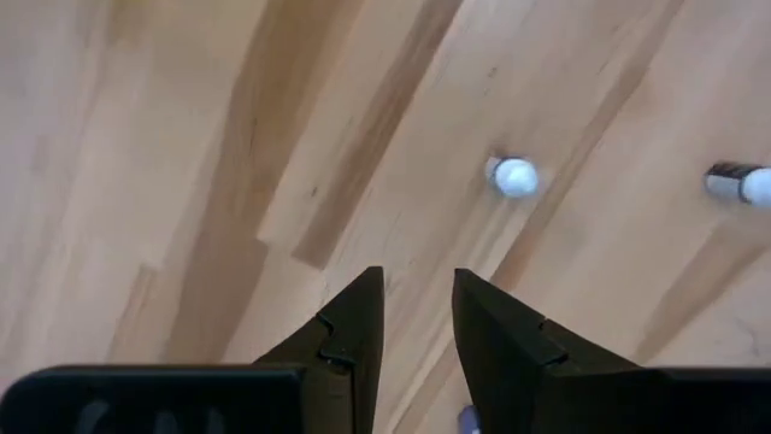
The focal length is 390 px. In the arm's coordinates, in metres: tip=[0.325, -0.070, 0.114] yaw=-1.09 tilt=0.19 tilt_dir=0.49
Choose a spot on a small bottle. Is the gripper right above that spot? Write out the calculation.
Small bottle: at (737, 181)
Spot straight below the gripper: (408, 222)
Error right in the picture ≈ 0.158 m
Error up in the picture ≈ 0.024 m
Picture right, in the arm's axes = (cos(yaw), sin(yaw)) = (cos(-1.09), sin(-1.09)) = (0.462, -0.887)
Picture up, in the arm's axes = (-sin(yaw), cos(yaw)) = (0.887, 0.462)
Move = error right · picture right + error up · picture up = 0.158 · (0.462, -0.887) + 0.024 · (0.887, 0.462) = (0.094, -0.129) m
Goal = tip + move = (0.325, -0.070) + (0.094, -0.129) = (0.419, -0.199) m
Length of the move = √(0.094² + (-0.129)²) = 0.160 m
Lined up (within 0.02 m)? 0.160 ≥ 0.02, so no
